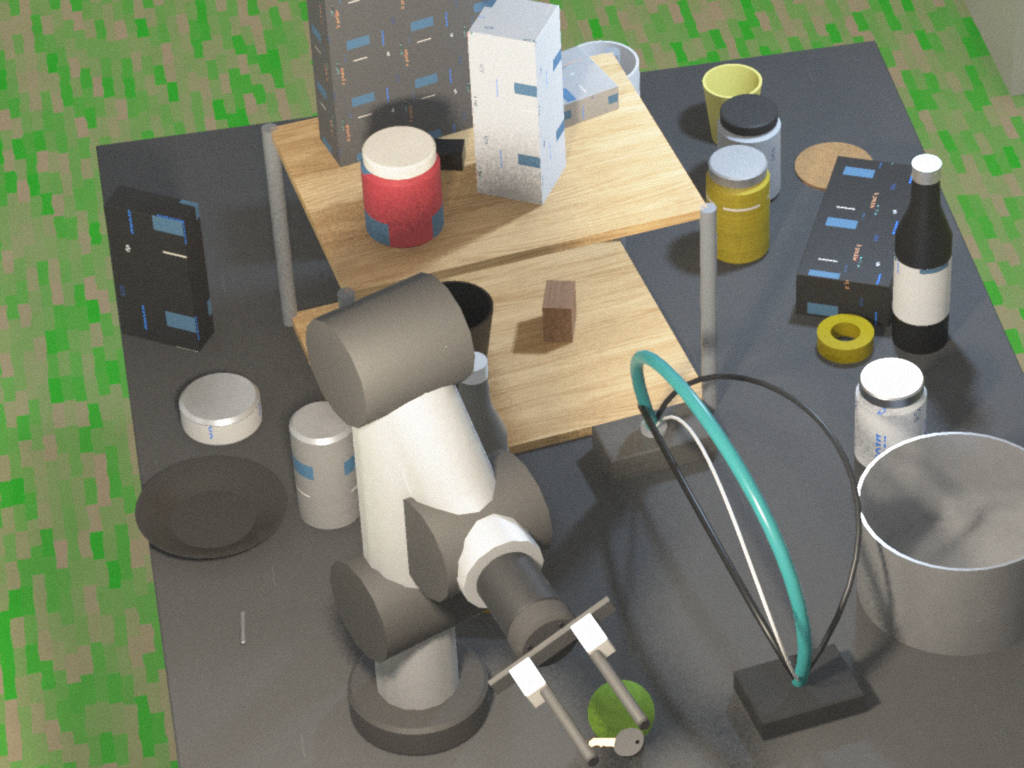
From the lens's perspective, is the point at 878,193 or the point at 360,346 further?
the point at 878,193

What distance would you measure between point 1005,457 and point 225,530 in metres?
0.788

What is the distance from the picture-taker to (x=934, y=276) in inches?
142.89

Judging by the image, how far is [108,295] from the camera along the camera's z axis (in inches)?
207.69

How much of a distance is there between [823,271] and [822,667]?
571mm

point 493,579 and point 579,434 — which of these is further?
point 579,434

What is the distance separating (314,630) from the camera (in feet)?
11.202

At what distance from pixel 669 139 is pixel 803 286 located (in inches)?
14.12

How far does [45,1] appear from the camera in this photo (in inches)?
232.30

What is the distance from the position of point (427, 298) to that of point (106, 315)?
228.9 centimetres

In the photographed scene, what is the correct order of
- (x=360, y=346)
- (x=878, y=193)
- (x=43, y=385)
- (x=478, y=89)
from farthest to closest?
(x=43, y=385), (x=878, y=193), (x=478, y=89), (x=360, y=346)

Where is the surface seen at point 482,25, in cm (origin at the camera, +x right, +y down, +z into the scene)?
(-2.9, -35.1, 339.7)

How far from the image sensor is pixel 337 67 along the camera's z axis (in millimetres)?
3483

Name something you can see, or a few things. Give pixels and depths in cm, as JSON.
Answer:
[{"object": "box", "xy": [159, 268], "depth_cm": 369.5}]

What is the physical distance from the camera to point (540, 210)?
3.490 meters

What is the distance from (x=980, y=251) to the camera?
5.263 metres

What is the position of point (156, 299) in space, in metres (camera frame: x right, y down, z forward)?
(-0.382, -0.091, 3.727)

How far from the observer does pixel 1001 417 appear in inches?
142.22
